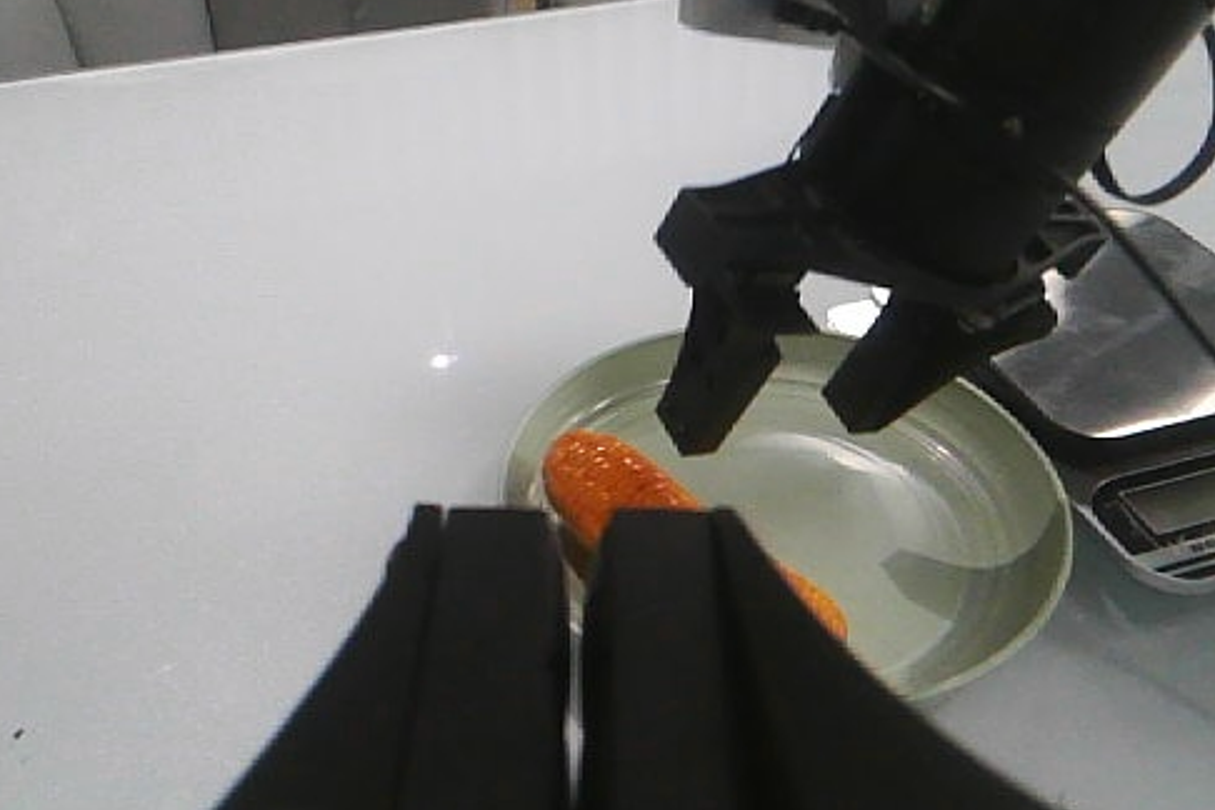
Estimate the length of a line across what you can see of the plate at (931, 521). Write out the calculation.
True size ≈ 19.6 cm
Edges: (584, 367), (1058, 599)
Size in the image = sqrt((1058 - 584)^2 + (599 - 367)^2) = 528 px
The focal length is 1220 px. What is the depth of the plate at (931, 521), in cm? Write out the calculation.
Distance from the camera = focal length * true size / size in the image = 1220 * 19.6 / 528 = 45.3 cm
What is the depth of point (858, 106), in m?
0.326
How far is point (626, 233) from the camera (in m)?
0.647
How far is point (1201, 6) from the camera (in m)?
0.291
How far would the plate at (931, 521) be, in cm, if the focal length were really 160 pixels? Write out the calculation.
Distance from the camera = focal length * true size / size in the image = 160 * 19.6 / 528 = 5.9 cm
